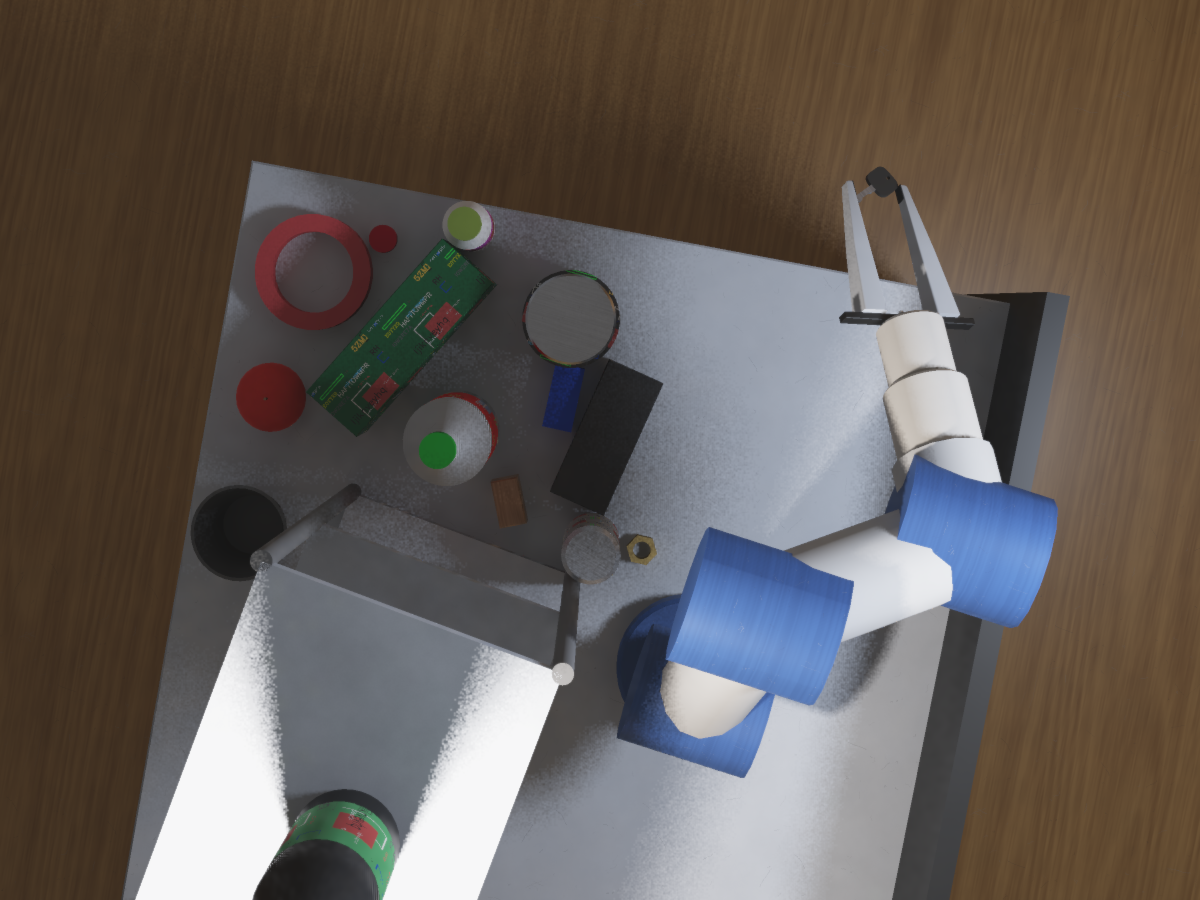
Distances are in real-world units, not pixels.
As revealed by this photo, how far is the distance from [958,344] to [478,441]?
1.625 ft

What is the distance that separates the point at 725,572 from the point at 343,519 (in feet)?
1.93

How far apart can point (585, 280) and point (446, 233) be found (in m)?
0.14

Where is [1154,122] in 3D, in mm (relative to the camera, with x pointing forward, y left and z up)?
(2904, -703, 415)

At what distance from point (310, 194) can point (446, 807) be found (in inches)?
30.05

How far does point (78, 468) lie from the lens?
293.2 cm

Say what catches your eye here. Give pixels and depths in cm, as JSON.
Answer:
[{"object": "bottle", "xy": [451, 438], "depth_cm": 187.7}, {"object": "key", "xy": [879, 183], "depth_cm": 190.4}]

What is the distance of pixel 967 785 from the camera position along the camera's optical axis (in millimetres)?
2020

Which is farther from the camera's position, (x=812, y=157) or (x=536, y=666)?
(x=812, y=157)

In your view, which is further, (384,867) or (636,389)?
(636,389)

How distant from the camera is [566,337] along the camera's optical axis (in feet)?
6.65

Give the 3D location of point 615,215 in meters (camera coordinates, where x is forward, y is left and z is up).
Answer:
(2.912, -0.020, 0.298)

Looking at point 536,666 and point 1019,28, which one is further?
point 1019,28

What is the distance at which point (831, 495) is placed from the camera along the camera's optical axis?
2.17 metres

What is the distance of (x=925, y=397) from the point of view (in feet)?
5.87

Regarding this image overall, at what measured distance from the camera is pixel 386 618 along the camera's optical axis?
62.45 inches

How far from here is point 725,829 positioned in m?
2.19

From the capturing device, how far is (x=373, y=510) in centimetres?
216.0
